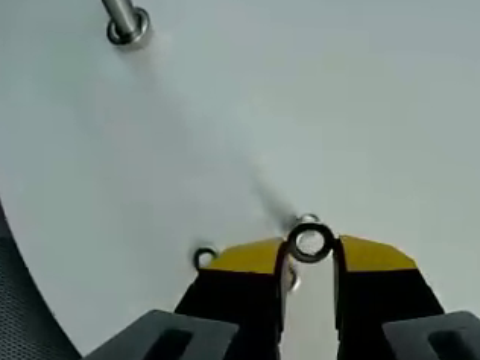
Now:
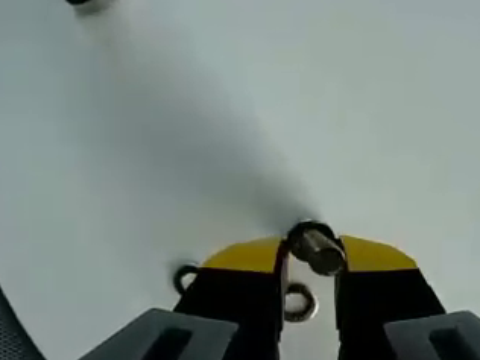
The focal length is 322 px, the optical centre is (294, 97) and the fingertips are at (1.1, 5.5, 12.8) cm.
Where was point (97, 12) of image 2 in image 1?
[134, 51]
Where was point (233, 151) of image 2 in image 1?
[243, 164]
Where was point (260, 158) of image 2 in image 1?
[268, 171]
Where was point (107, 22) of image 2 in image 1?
[141, 59]
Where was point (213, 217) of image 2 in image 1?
[225, 212]
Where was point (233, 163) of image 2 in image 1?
[243, 173]
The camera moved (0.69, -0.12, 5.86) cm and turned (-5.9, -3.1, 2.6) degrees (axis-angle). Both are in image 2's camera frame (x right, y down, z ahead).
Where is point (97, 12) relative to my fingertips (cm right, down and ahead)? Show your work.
Same point in image 1: (134, 51)
Lens distortion: too large to triangulate
Estimated depth ≈ 16.5 cm
Right of the camera ≈ -12.0 cm
Down from the camera ≈ -5.2 cm
Offset = (right, down, depth) - fingertips = (-12.0, -5.2, 16.5) - (1.1, 5.5, 12.8) = (-13.1, -10.7, 3.7) cm
Would the fingertips close on that exact spot? no
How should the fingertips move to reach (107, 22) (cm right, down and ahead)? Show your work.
Same point in image 1: (141, 59)
Lens distortion: too large to triangulate
Estimated depth ≈ 16.3 cm
Right of the camera ≈ -11.1 cm
Down from the camera ≈ -4.5 cm
Offset = (right, down, depth) - fingertips = (-11.1, -4.5, 16.3) - (1.1, 5.5, 12.8) = (-12.2, -10.0, 3.5) cm
Would the fingertips close on that exact spot? no
